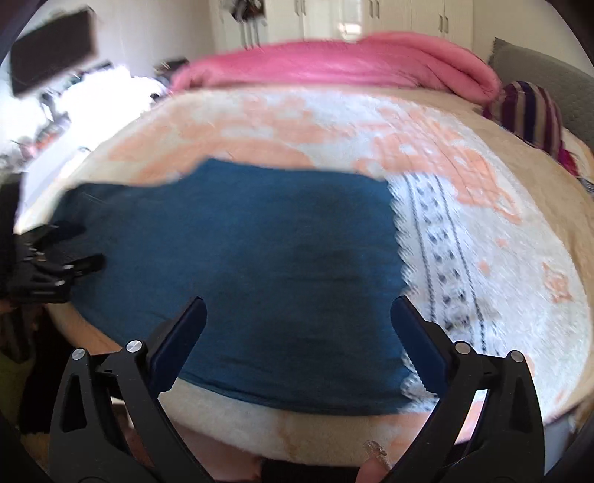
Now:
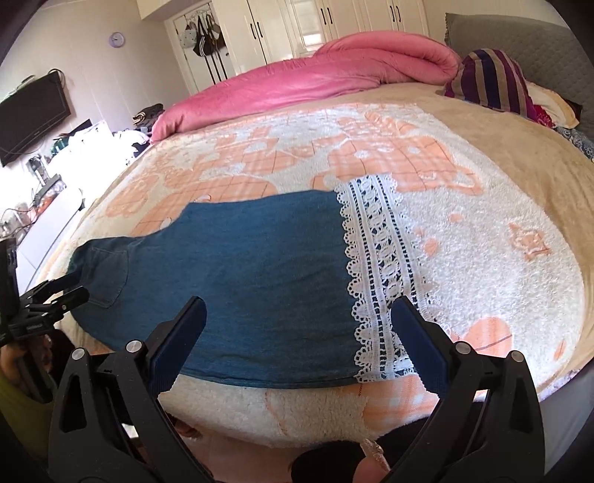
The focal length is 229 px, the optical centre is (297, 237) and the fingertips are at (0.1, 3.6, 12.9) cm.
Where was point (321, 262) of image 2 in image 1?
[371, 262]
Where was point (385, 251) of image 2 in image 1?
[448, 266]
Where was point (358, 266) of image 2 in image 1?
[417, 277]
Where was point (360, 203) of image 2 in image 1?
[418, 205]
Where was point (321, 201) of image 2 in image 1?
[372, 190]
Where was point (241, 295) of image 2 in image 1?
[265, 283]
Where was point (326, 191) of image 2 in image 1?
[377, 181]
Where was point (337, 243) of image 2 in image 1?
[389, 244]
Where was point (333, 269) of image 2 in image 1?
[386, 273]
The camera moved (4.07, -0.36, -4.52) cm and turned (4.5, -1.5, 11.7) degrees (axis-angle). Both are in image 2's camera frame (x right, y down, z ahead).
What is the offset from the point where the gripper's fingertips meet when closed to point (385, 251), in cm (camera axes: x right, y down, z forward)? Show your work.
Match in image 1: (448, 266)
Lens distortion: too large to triangulate
Estimated depth ≈ 18.1 cm
Right of the camera ≈ 7.4 cm
Down from the camera ≈ 1.2 cm
From the fingertips = (right, down, depth) - fingertips = (7.4, 1.2, 18.1) - (0.1, 3.6, 12.9) = (7.3, -2.4, 5.2) cm
Would closing now pinch that exact spot? no
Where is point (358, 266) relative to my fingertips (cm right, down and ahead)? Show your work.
Match in image 1: (417, 277)
Lens distortion: too large to triangulate
Estimated depth ≈ 18.3 cm
Right of the camera ≈ 5.1 cm
Down from the camera ≈ 2.5 cm
From the fingertips = (right, down, depth) - fingertips = (5.1, 2.5, 18.3) - (0.1, 3.6, 12.9) = (5.0, -1.1, 5.4) cm
Would closing now pinch that exact spot? no
